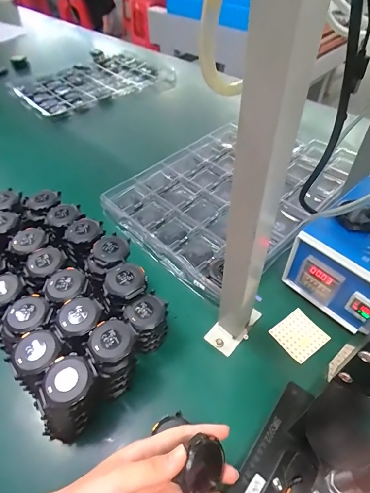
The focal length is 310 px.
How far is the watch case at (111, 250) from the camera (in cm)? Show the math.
Edges: (90, 251), (129, 251)
Real size ~ 5.2 cm
Apparent size = 129 - 90 = 39 px
Distance from the camera = focal length * real size / apparent size = 310 * 5.2 / 39 = 41.3 cm
